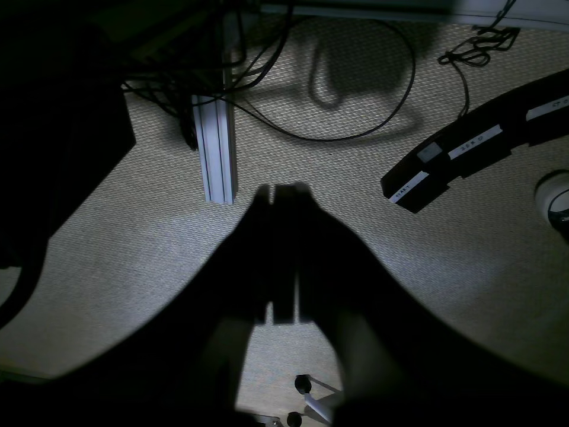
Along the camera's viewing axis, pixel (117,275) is 95.0 centimeters out.
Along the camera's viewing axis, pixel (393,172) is 70.5 centimeters out.
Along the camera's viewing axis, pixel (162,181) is 75.4 centimeters out.
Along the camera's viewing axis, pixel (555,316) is 95.4 centimeters out.
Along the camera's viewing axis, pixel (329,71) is 60.2 centimeters out.
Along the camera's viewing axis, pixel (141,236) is 85.6 centimeters out.
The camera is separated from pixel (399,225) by 79.4 centimeters.
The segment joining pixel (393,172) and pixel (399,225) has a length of 15.6 centimeters.
